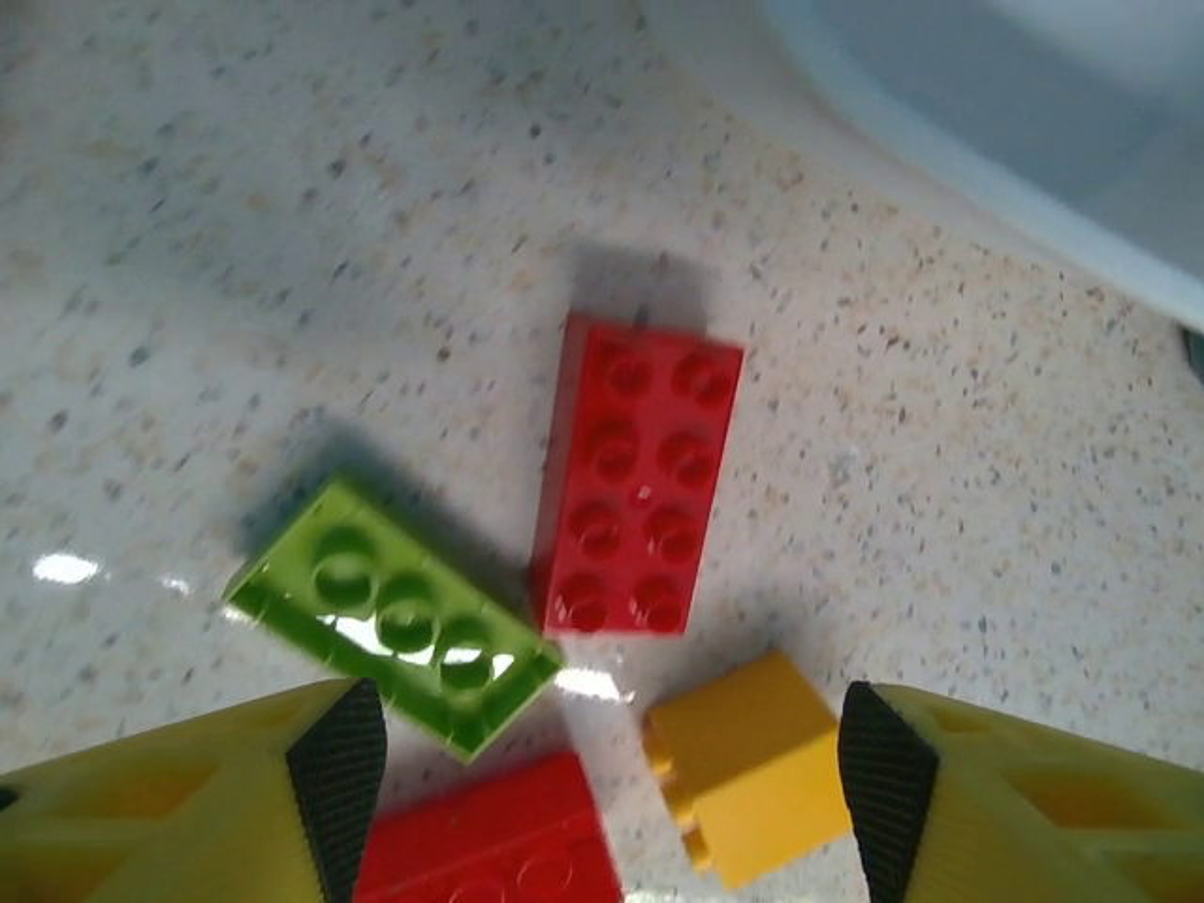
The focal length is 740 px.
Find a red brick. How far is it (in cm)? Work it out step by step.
Location: (642, 475)
Endpoints: (608, 634), (657, 329)
Size in pixels = sqrt((657 - 608)^2 + (634 - 329)^2) = 309 px
Actual size ≈ 6.3 cm
Distance = focal length * actual size / size in pixels = 740 * 6.3 / 309 = 15.1 cm
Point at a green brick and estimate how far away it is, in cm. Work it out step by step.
Location: (396, 612)
Endpoints: (280, 533), (508, 722)
Size in pixels = sqrt((508 - 280)^2 + (722 - 533)^2) = 296 px
Actual size ≈ 6.3 cm
Distance = focal length * actual size / size in pixels = 740 * 6.3 / 296 = 15.8 cm
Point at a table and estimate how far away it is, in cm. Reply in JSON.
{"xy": [285, 189], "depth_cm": 12.9}
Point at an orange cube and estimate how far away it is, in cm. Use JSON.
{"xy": [742, 768], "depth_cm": 16.0}
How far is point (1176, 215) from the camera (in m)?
0.161
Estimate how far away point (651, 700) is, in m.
0.184
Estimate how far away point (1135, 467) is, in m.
0.201
